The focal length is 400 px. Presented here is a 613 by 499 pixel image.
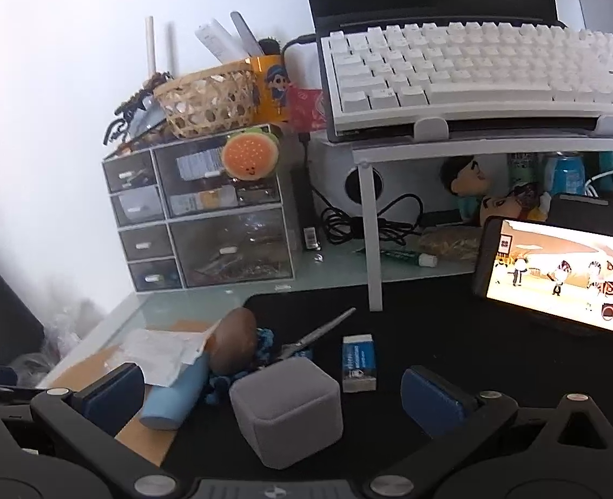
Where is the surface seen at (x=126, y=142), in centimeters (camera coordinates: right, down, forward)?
(-22.6, -13.9, 46.3)

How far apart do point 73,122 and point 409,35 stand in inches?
21.72

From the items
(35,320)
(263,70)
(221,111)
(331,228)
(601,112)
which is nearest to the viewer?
(601,112)

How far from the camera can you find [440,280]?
402mm

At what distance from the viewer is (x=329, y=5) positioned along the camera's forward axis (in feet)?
1.44

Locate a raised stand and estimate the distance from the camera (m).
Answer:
(374, 230), 0.334 m

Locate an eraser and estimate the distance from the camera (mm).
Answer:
(358, 362), 278 mm

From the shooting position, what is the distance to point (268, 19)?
0.50 metres

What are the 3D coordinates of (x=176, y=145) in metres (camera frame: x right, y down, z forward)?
(-0.147, -0.120, 0.432)

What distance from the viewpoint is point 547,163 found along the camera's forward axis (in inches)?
16.88

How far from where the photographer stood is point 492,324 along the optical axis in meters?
0.31

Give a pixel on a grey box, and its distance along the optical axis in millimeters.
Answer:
(289, 412), 197 millimeters

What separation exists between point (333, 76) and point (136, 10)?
40.3 cm

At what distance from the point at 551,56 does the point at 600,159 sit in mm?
245

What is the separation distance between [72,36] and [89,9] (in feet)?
0.18

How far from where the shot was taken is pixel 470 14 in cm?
42.2

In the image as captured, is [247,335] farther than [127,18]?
No

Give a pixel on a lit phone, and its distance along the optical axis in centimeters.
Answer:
[562, 275], 27.6 centimeters

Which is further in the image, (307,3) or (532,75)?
(307,3)

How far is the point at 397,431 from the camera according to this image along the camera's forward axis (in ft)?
0.73

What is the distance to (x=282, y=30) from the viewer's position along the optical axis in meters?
0.50

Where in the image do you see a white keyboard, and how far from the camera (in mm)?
(486, 69), 295 mm
